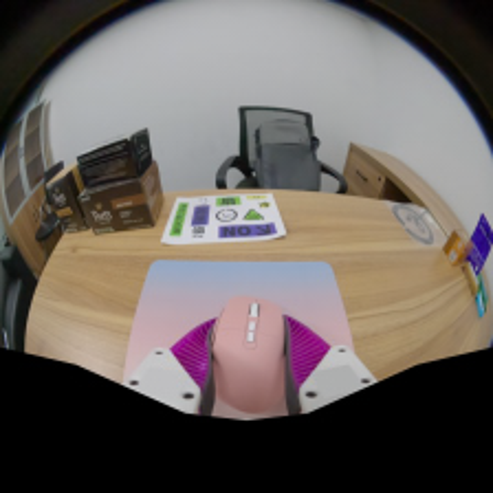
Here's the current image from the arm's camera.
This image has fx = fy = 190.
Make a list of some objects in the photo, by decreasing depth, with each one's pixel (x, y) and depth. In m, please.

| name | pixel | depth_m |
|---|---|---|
| wooden drawer cabinet | [364, 179] | 0.915 |
| black mesh office chair | [278, 146] | 0.867 |
| sticker sheet | [240, 216] | 0.344 |
| purple card | [238, 229] | 0.319 |
| brown cardboard box | [130, 203] | 0.278 |
| black box | [128, 157] | 0.230 |
| blue pink mouse pad | [177, 298] | 0.223 |

